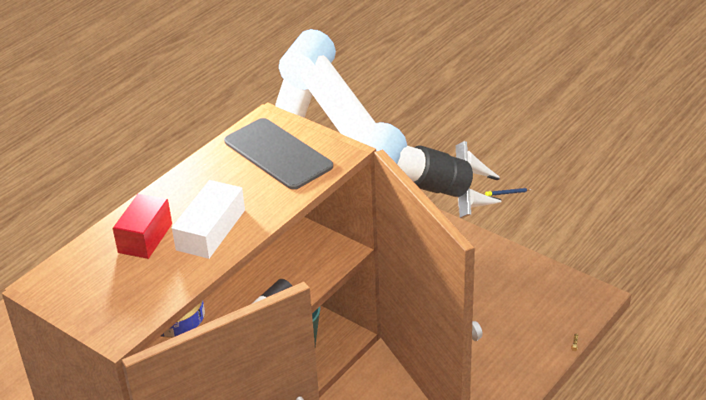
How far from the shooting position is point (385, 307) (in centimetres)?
181.4

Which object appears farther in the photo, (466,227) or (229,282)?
(466,227)

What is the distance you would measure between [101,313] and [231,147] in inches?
13.60

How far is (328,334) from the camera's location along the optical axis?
1875 millimetres

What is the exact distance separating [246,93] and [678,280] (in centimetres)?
146.9

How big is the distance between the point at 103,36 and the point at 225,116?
67.5 cm

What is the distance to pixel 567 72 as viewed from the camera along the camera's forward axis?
3779mm

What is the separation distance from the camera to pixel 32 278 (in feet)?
4.849

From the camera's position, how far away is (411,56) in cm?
388.8

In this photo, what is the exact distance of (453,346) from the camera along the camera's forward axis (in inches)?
63.85

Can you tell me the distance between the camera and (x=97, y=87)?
382.1cm

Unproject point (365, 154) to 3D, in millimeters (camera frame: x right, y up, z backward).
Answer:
(18, 62, -1649)

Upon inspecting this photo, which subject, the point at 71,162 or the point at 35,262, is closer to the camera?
the point at 35,262

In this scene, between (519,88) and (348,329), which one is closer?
(348,329)

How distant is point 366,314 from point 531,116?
1865 millimetres

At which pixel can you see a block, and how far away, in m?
[142, 226], 1.480 m

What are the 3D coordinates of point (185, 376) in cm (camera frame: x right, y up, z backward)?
(-19.8, -20.8, -141.5)

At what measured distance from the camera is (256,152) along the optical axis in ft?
5.408
